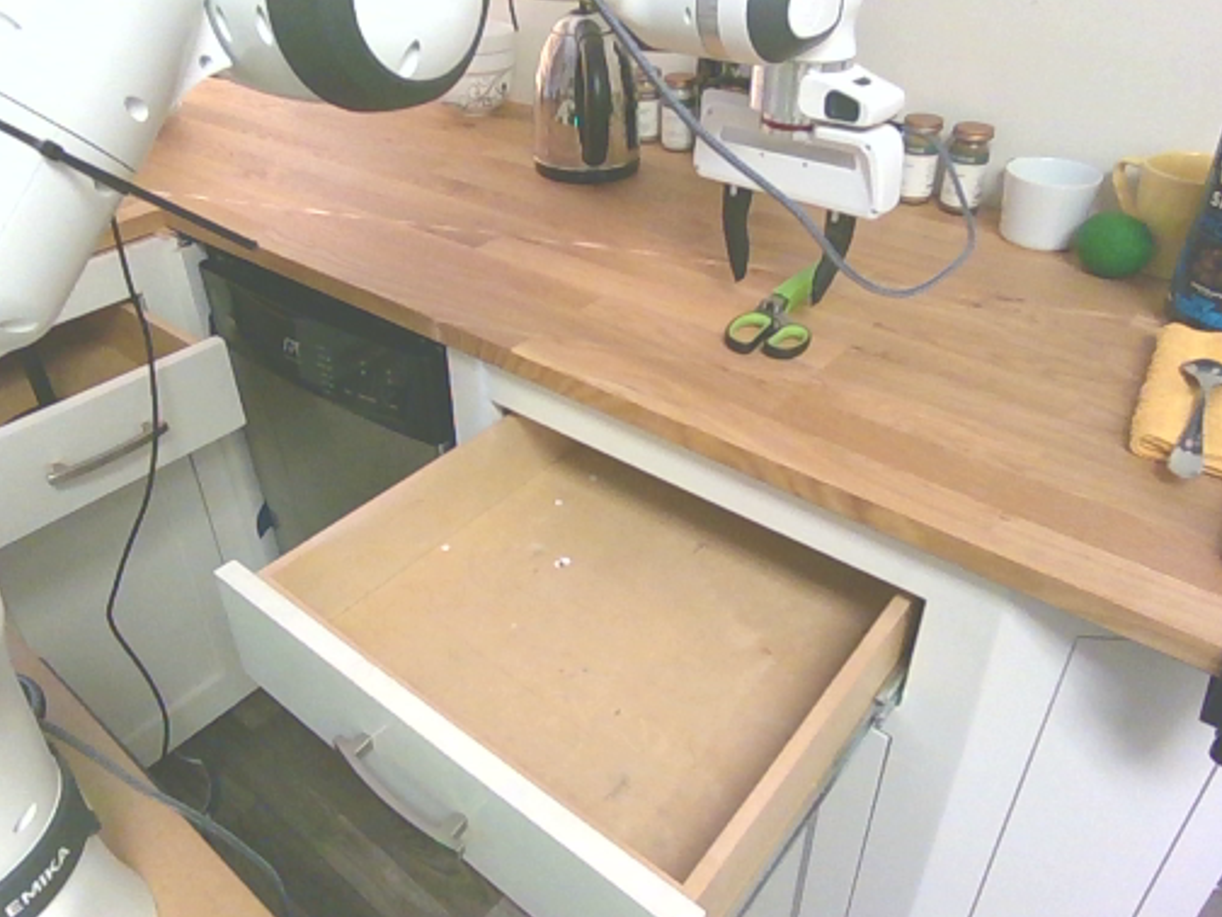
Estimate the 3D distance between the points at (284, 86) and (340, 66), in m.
0.06
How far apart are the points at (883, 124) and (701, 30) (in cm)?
18.1
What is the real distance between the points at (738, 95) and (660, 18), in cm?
15.4
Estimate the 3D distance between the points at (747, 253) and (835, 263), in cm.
9.5
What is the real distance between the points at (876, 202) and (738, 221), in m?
0.15
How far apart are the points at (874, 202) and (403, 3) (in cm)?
51.6
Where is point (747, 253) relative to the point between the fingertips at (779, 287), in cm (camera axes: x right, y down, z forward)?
-2.9, -3.5, 1.1
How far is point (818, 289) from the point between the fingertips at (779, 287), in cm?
5.1
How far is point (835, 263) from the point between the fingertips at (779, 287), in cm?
6.8
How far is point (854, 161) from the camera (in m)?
0.78
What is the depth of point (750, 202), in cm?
88.8
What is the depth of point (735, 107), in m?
0.84
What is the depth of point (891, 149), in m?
0.77
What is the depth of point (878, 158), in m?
0.76
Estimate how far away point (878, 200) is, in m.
0.78
